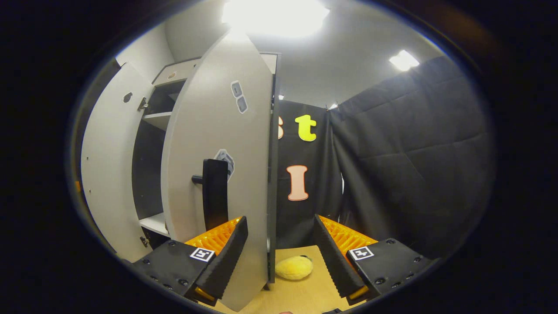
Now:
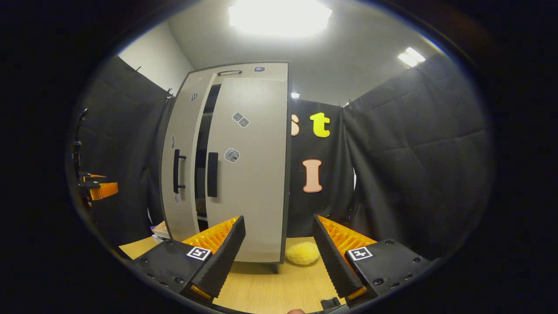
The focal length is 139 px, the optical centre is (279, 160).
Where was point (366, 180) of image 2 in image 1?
[356, 187]
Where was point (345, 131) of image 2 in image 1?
[333, 134]
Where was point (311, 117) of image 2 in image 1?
[296, 120]
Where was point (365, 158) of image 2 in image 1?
[355, 164]
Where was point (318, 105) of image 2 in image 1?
[303, 107]
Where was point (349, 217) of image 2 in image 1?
hidden
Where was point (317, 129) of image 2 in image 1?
[303, 133]
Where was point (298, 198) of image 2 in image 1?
[282, 207]
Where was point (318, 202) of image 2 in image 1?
[303, 210]
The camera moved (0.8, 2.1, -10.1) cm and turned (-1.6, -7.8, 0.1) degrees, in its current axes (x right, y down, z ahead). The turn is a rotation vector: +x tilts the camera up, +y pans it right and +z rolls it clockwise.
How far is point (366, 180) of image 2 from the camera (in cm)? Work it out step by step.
Same point in image 1: (356, 187)
Lens distortion: too large to triangulate
Depth by eye ≈ 88.8 cm
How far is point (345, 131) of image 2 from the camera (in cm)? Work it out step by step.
Same point in image 1: (333, 134)
Lens distortion: too large to triangulate
Depth by eye ≈ 118.8 cm
